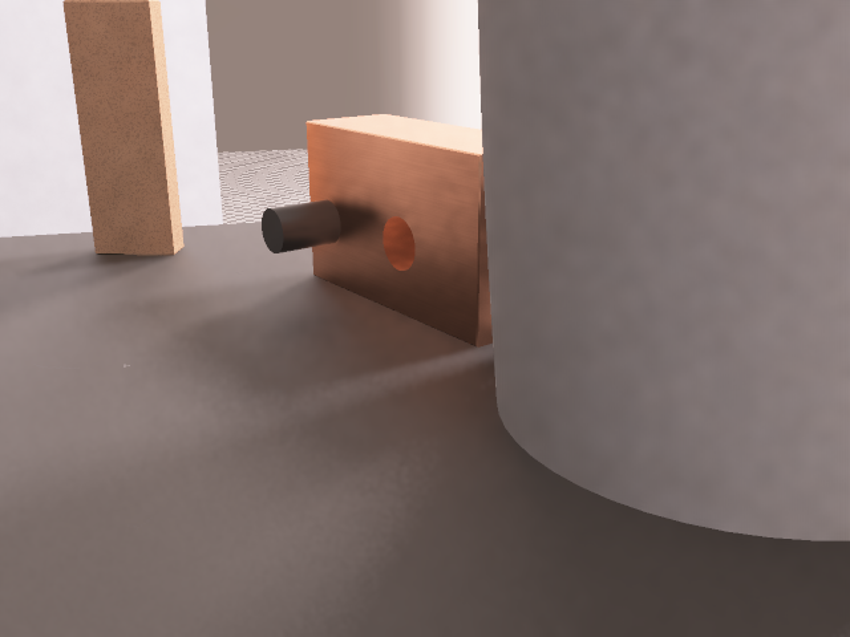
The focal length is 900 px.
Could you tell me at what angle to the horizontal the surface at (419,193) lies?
90 degrees
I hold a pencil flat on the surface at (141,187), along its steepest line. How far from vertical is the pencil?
0 degrees
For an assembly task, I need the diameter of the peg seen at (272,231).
1.8 cm
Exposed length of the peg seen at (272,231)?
2.6 cm
